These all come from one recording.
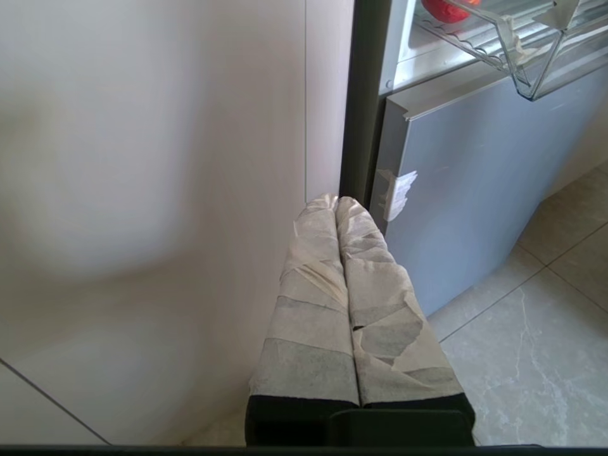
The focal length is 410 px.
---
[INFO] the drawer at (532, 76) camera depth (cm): 47
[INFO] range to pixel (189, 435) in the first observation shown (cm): 101
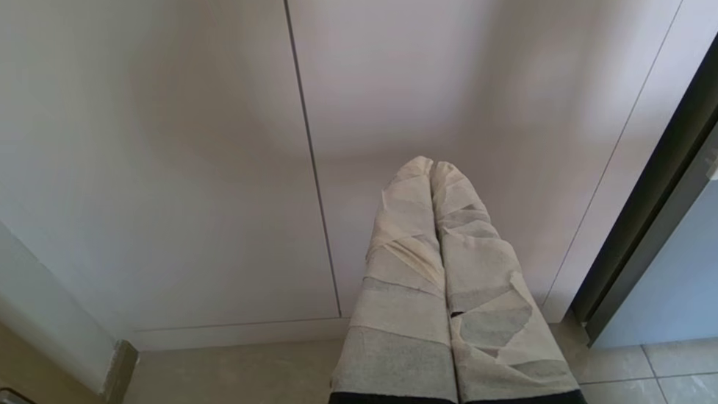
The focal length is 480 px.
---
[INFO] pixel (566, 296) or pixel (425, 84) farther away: pixel (566, 296)
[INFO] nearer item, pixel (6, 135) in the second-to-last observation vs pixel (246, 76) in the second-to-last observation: pixel (6, 135) in the second-to-last observation
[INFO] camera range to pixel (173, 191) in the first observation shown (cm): 49
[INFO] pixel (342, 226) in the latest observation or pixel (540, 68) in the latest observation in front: pixel (540, 68) in the latest observation
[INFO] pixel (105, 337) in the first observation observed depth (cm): 59
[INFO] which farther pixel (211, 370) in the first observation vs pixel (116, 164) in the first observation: pixel (211, 370) in the first observation
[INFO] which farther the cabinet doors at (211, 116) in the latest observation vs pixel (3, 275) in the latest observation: pixel (3, 275) in the latest observation
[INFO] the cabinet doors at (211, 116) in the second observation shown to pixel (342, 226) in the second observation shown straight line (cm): 29
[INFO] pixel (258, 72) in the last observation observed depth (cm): 58
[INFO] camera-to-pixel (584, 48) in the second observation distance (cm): 58
